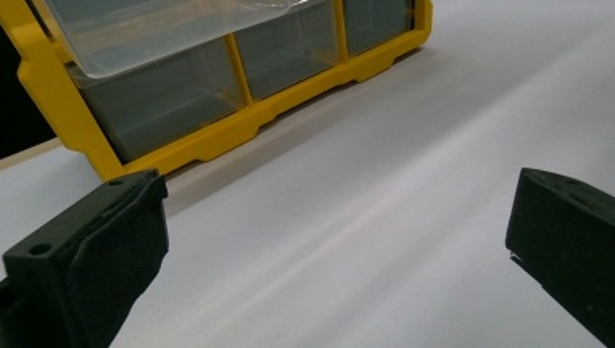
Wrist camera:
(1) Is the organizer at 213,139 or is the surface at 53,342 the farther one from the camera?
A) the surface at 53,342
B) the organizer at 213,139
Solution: B) the organizer at 213,139
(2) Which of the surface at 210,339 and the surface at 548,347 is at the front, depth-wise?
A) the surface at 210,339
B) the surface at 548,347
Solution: B) the surface at 548,347
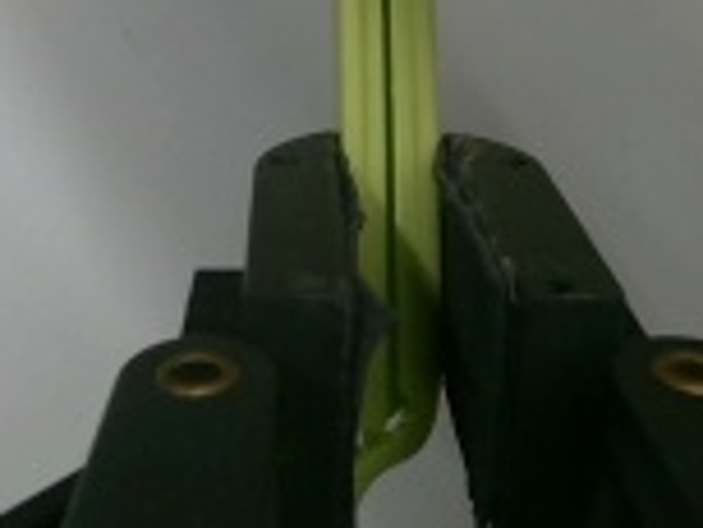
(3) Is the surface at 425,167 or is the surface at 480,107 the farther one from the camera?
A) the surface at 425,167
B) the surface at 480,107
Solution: B) the surface at 480,107
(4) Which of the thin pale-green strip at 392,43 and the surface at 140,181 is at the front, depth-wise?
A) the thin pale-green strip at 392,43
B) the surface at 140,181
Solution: A) the thin pale-green strip at 392,43
